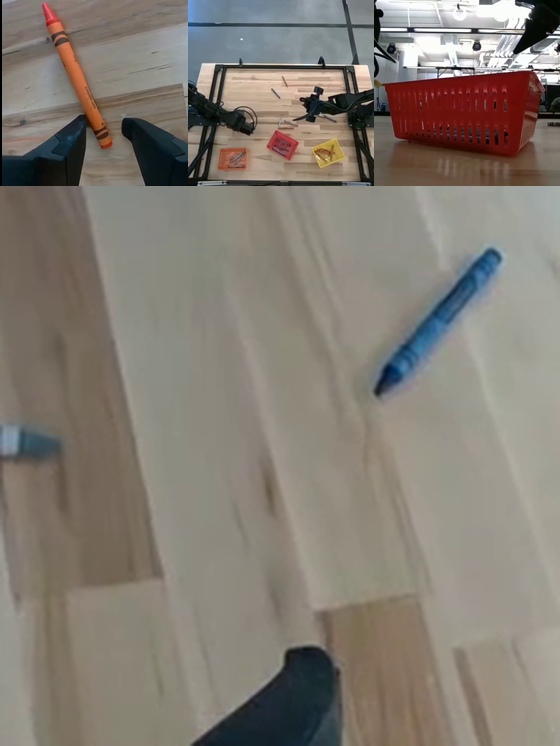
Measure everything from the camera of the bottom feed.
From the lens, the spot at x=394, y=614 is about 301 mm away.
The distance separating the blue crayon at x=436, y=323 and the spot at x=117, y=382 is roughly 124 mm.
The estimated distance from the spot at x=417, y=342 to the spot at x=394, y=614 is 107 mm.
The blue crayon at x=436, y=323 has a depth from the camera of 354 mm.
